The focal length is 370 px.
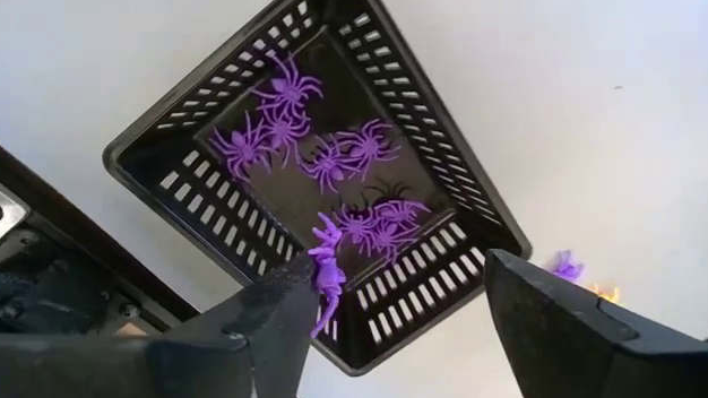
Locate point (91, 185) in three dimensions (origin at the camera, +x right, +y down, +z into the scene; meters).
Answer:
(-0.125, -0.006, 0.173)

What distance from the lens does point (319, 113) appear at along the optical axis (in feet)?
0.586

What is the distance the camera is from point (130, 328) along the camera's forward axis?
192 mm

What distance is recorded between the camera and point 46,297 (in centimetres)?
14.4

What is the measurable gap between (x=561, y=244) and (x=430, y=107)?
0.162 metres

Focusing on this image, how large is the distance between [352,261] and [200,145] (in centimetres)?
10.3

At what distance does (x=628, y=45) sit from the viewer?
7.73 inches

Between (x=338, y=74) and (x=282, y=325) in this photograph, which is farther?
(x=338, y=74)

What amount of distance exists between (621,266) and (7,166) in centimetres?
36.5

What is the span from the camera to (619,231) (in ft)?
0.805

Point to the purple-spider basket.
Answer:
[467,199]

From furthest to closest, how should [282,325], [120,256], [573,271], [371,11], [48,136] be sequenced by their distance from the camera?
[573,271] → [120,256] → [48,136] → [371,11] → [282,325]

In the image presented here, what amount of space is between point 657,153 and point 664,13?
0.082 m

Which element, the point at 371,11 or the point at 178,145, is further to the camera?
the point at 178,145

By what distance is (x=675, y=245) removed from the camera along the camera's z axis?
0.858 feet

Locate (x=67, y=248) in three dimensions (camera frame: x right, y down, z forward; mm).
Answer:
(-135, 23, 172)

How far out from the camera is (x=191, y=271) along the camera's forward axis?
20.0cm

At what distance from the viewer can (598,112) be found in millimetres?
208
